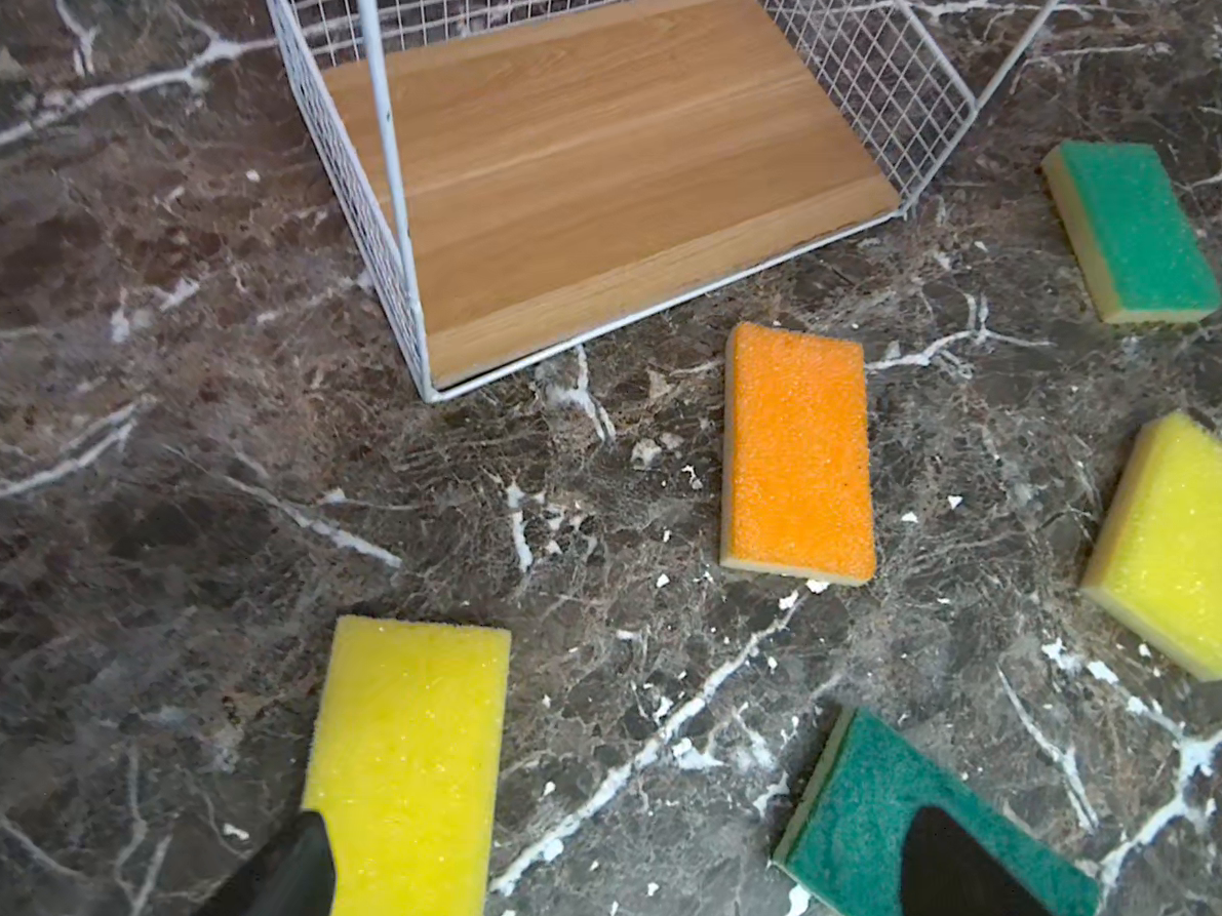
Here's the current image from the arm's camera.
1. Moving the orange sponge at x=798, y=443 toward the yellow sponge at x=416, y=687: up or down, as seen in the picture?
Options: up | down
down
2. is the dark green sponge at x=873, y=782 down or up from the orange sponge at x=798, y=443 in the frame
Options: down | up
down
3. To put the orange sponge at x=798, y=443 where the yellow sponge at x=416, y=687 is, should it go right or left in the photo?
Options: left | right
left
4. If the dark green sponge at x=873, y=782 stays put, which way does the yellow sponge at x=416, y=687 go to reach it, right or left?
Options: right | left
right
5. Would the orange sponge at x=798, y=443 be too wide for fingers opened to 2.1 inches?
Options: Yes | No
Yes
